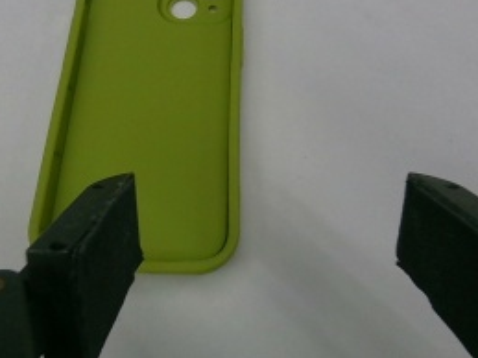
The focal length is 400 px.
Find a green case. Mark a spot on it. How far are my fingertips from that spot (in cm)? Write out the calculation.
Where the fingertips would meet: pixel (265, 196), depth ≈ 11.2 cm
Green case: pixel (146, 113), depth ≈ 17.4 cm
Ahead = object depth − fingertip depth = 17.4 − 11.2 = 6.2 cm
Right of the fingertips ≈ -4.6 cm
Down from the fingertips ≈ -3.2 cm
Distance = √(ahead² + right² + down²) = √(6.2² + (-4.6)² + (-3.2)²) = 8.4 cm
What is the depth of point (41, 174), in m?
0.156
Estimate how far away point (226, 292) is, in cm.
15.1
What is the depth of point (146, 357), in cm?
14.4
